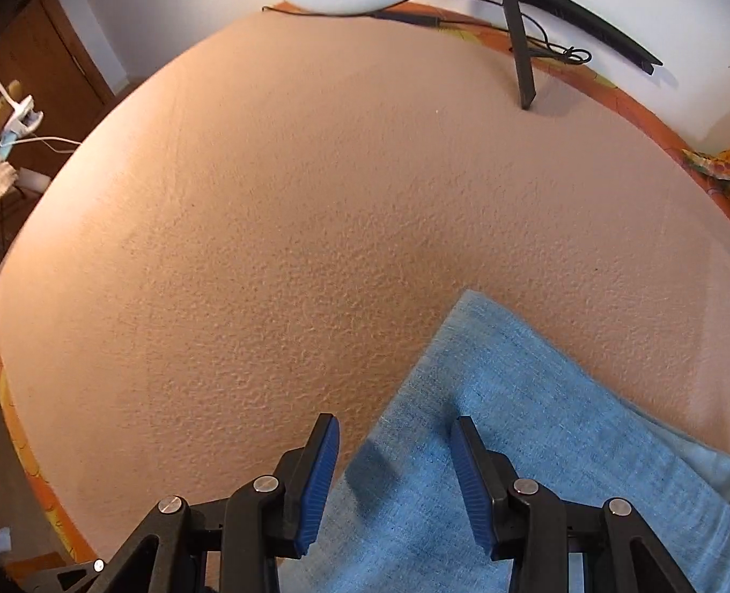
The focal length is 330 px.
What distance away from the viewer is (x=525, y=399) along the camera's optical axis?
0.401 feet

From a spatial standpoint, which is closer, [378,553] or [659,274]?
[378,553]

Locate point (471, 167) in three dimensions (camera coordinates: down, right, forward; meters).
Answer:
(-0.082, 0.063, 0.186)

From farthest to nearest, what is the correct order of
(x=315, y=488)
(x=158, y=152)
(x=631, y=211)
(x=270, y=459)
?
(x=158, y=152) > (x=631, y=211) > (x=270, y=459) > (x=315, y=488)

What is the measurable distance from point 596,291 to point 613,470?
9.7cm

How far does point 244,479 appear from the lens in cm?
13.0

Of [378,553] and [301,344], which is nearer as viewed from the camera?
[378,553]

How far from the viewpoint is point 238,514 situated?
0.059 meters

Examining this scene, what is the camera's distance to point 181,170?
20.8 centimetres

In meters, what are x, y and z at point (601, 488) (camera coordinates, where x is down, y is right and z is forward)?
(0.084, 0.107, 0.102)

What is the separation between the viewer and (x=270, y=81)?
0.246 m

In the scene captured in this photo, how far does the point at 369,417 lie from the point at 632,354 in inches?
5.91

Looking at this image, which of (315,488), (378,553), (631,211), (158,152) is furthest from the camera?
(158,152)

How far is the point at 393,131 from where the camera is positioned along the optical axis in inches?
7.97

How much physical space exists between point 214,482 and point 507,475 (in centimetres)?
13.4

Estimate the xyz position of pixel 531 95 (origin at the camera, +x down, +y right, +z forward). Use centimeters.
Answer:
(-16.1, 12.2, 19.7)

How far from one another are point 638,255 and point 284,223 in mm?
219

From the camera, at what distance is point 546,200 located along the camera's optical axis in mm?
174

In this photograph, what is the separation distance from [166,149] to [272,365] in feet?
0.699

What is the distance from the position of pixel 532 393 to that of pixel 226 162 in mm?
233

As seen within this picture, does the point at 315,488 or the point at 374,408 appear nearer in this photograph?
the point at 315,488

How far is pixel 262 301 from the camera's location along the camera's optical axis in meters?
0.163

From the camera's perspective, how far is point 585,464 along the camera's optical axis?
0.353 feet
